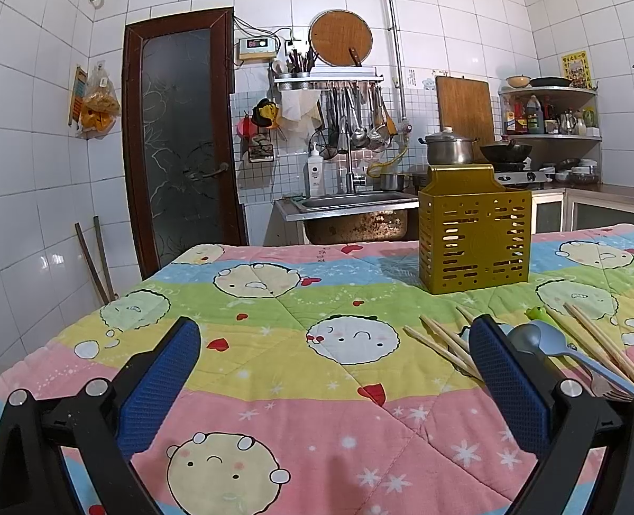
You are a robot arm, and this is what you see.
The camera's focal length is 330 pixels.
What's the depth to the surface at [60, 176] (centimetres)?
about 117.9 cm
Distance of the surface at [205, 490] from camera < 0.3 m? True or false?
true
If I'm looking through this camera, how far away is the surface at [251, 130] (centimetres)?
about 150.2 cm
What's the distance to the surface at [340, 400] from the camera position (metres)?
about 0.238 m
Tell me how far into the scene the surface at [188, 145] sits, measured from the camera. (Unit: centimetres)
about 157.4 cm
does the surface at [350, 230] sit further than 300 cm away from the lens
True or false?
false
